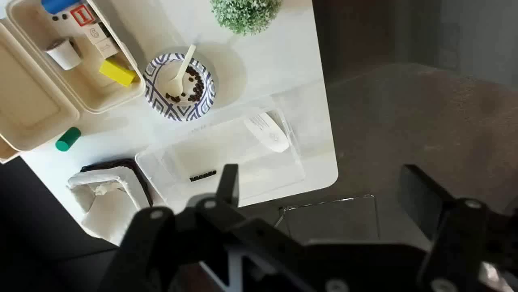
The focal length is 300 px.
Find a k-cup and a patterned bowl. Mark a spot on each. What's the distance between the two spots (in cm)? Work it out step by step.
K-cup: pixel (65, 54), depth ≈ 56.9 cm
Patterned bowl: pixel (178, 112), depth ≈ 66.9 cm
Gap in the image plane ≈ 21.2 cm
Depth gap = 66.9 − 56.9 = 10.0 cm
Straight-line distance = √(gap in the image plane² + depth gap²) = √(21.2² + 10.0²) = 23.4 cm
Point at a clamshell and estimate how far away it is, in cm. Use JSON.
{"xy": [97, 91], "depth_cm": 65.3}
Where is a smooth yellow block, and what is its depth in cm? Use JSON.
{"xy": [117, 73], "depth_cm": 60.5}
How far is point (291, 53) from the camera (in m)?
0.635
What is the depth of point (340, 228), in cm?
213.1
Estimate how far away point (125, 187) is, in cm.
71.3
